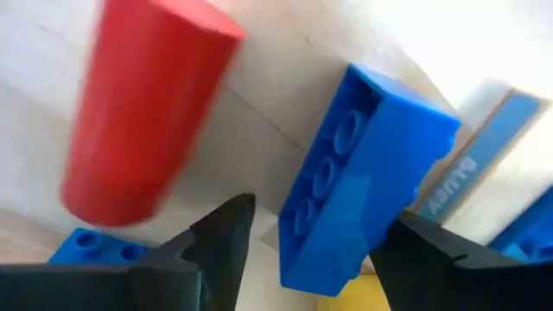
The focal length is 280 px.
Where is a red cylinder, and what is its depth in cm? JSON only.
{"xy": [142, 112], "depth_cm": 6.4}
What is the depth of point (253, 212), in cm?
10.7
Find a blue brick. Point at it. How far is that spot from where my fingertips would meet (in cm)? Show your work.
Where the fingertips would meet: pixel (307, 205), depth ≈ 10.9 cm
Blue brick: pixel (359, 176), depth ≈ 7.0 cm
Ahead = object depth − fingertip depth = 7.0 − 10.9 = -3.9 cm
Right of the fingertips ≈ 0.9 cm
Down from the fingertips ≈ -1.4 cm
Straight-line distance = √(ahead² + right² + down²) = √((-3.9)² + 0.9² + (-1.4)²) = 4.2 cm
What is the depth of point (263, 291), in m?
0.135
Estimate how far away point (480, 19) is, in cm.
7.9
